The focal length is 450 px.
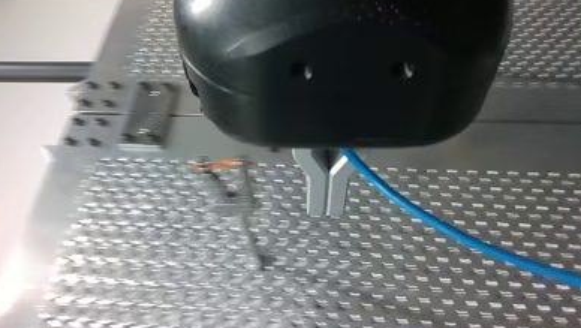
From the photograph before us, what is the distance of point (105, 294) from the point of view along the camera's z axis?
16.91 inches

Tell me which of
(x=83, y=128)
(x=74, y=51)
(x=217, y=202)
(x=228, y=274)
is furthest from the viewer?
(x=74, y=51)

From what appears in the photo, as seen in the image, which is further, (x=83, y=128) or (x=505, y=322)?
(x=83, y=128)

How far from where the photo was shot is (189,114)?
550mm

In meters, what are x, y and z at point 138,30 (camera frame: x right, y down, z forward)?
(-0.212, -0.186, 0.646)

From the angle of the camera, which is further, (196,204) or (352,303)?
(196,204)

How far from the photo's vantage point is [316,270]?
425mm

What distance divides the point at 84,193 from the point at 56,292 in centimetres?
11.0

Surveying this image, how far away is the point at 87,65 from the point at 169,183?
0.274 m

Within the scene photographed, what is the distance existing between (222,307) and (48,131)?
1318 mm

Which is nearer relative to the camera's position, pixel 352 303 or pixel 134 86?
pixel 352 303

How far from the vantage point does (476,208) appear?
17.60 inches

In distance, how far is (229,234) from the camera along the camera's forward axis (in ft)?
1.491

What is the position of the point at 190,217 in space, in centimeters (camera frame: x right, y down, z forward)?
(-10.3, 5.6, 47.0)

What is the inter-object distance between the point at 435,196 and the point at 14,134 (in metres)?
1.479

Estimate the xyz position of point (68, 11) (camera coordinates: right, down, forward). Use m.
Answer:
(-0.871, -0.598, 1.819)

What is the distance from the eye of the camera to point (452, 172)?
474 millimetres

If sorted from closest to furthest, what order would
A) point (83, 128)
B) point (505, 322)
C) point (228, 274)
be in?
point (505, 322)
point (228, 274)
point (83, 128)

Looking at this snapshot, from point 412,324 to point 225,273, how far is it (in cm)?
17.6

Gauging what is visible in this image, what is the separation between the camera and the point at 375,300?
1.328 ft

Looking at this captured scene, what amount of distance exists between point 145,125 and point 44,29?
1526 millimetres

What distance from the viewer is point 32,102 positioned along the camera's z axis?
156.8 cm

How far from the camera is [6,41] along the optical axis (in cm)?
175.5
